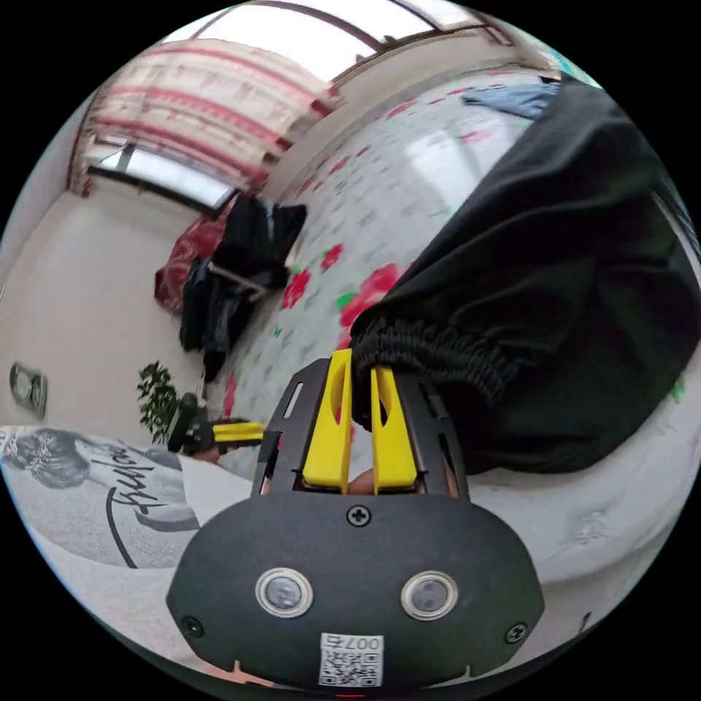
Q1. between the point at column 314, row 450 and the point at column 331, row 209 which is further from camera
A: the point at column 331, row 209
B: the point at column 314, row 450
A1. A

Q2. Tell me how far into the scene the point at column 171, row 312 sits, measured from the camera.
A: 4.904 m
B: 2.422 m
C: 1.196 m
D: 0.591 m
A2. C

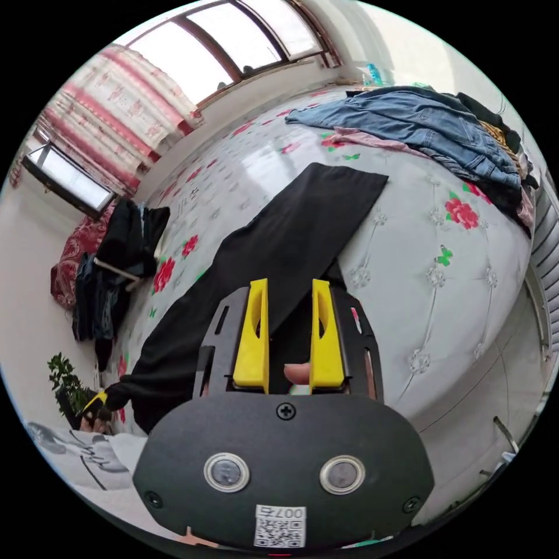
Q3. between the point at column 188, row 219 and the point at column 393, row 204 which is further from camera
A: the point at column 393, row 204
B: the point at column 188, row 219
A3. B

Q4. Tell me how far into the scene the point at column 158, row 309 sits, measured from the camera.
A: 0.445 m
B: 0.250 m
A4. A

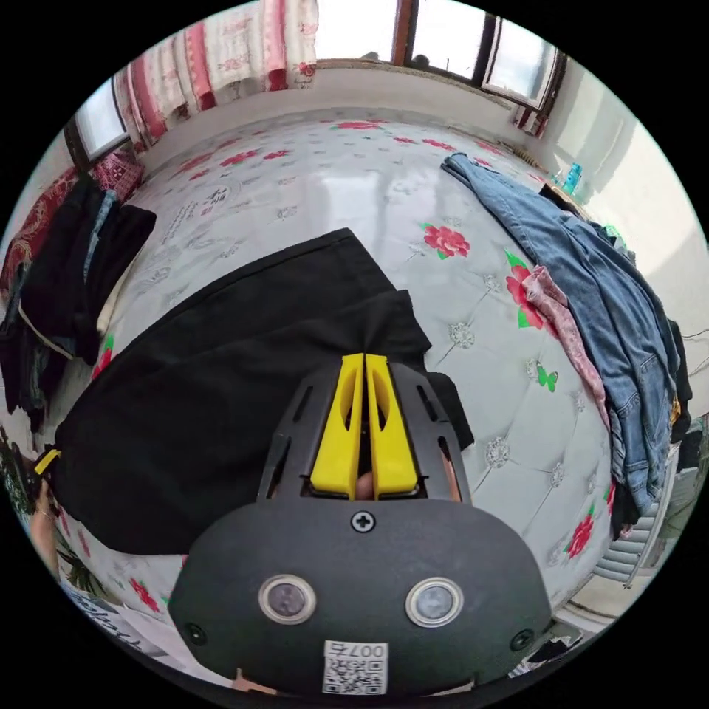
Q5. Tell me how far into the scene the point at column 296, row 286 sits, measured from the camera.
A: 0.458 m
B: 0.228 m
C: 0.113 m
A5. B

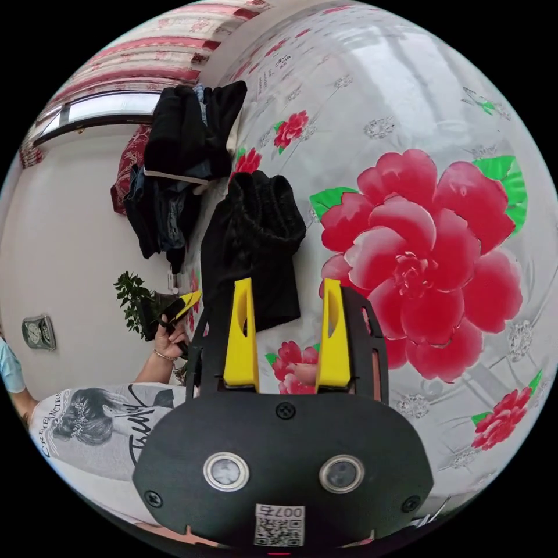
Q6. Tell me how far into the scene the point at column 294, row 316 sits, measured from the camera.
A: 0.383 m
B: 0.199 m
A6. B

